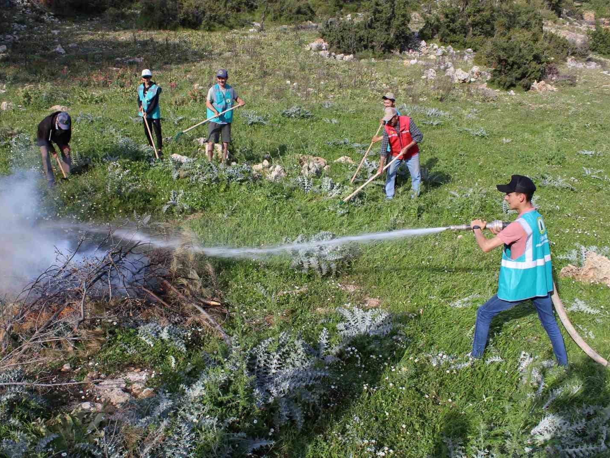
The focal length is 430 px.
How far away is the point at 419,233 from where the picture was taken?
6.83 metres

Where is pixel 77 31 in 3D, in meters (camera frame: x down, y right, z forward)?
(-10.90, -12.54, 23.15)

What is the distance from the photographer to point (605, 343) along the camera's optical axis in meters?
4.93

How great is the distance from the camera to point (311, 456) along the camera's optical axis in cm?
358

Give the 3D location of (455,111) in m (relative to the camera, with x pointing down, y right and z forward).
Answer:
(-4.30, 5.49, 15.73)

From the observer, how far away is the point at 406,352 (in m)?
4.62

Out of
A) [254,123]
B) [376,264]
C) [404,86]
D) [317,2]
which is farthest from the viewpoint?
[317,2]

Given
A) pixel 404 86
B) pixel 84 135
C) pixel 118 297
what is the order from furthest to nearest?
pixel 404 86, pixel 84 135, pixel 118 297

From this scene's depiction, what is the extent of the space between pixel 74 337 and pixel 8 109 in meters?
10.4

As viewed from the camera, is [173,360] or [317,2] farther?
[317,2]

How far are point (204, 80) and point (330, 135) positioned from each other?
711cm

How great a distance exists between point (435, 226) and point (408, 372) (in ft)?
11.6

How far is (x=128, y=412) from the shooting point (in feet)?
11.6

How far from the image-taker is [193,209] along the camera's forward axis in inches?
290

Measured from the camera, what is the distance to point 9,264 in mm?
5595

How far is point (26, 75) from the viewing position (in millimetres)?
14995

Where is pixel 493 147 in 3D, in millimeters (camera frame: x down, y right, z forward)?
(-2309, 5313, 12157)

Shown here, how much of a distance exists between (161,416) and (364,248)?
386 centimetres

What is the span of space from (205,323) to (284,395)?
1328mm

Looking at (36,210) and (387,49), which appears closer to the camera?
(36,210)

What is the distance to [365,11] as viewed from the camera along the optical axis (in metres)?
28.6

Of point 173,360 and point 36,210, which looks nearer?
point 173,360

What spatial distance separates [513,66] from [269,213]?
17524mm
